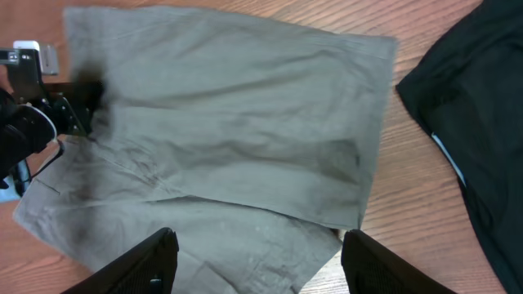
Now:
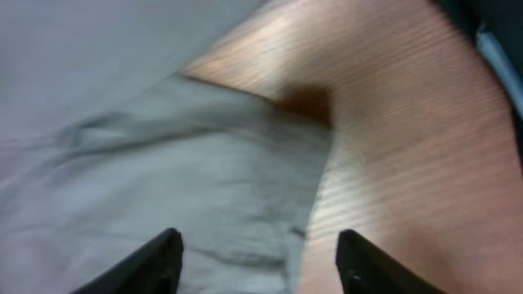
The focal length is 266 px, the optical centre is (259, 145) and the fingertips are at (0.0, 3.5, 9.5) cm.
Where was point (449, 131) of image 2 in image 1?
[425, 185]
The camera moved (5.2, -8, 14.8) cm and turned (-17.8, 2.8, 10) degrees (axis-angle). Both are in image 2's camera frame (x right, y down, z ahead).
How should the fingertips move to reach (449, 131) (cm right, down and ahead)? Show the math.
Match in image 1: (425, 185)
Lens distortion: small
Without the rotation = (425, 185) rotated by (17.8, -2.8, -10) degrees = (407, 74)
Disparity in y = 74 - 131 = -57 px
Pixels from centre = 74 - 145 = -71 px
Depth = (focal length × move down - pixels from centre × move ahead) / disparity = (266 × (-8) - (-71) × 14.8) / (-57) = (-2128 - (-1050.8)) / (-57) = -1077.2 / (-57) = 18.9 cm
Right of the camera ≈ 13.7 cm
Down from the camera ≈ -1.0 cm
Offset = (right, down, depth) - fingertips = (13.7, -1.0, 18.9) - (0.0, 3.5, 9.5) = (13.7, -4.5, 9.4) cm
Is that point where the fingertips would close? no
